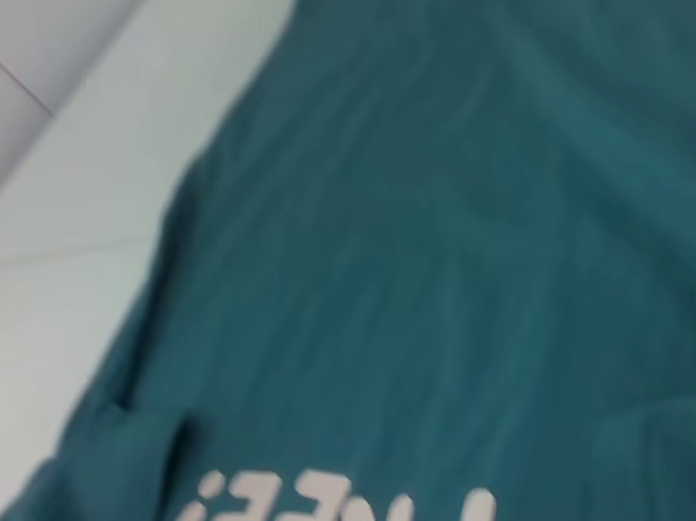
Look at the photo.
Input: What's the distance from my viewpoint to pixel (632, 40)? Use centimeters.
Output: 48.2 centimetres.
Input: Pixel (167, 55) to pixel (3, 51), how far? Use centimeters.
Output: 19.4 centimetres.
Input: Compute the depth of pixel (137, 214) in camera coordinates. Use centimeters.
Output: 72.3 centimetres.
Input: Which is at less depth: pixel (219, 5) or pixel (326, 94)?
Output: Pixel (326, 94).
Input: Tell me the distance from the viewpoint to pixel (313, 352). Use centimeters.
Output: 46.9 centimetres.
